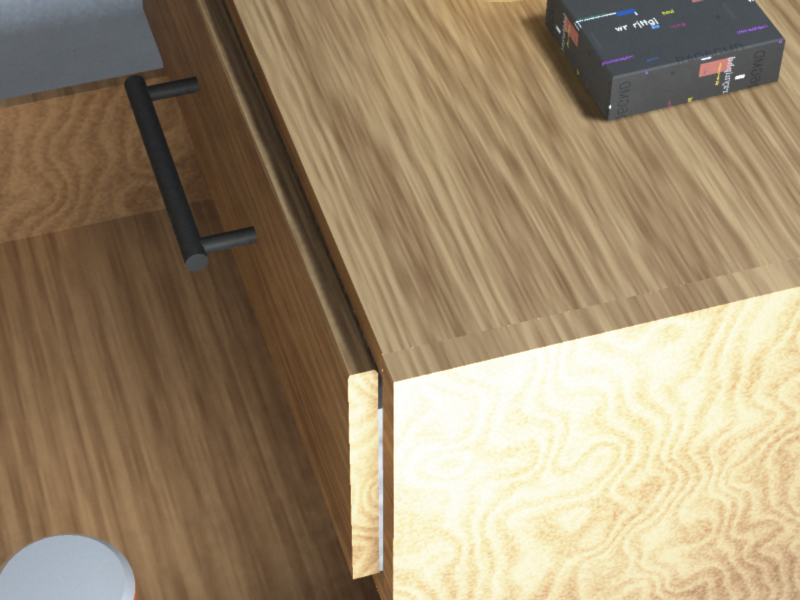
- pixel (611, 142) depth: 31.9 inches
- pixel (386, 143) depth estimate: 31.8 inches
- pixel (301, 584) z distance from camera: 39.9 inches
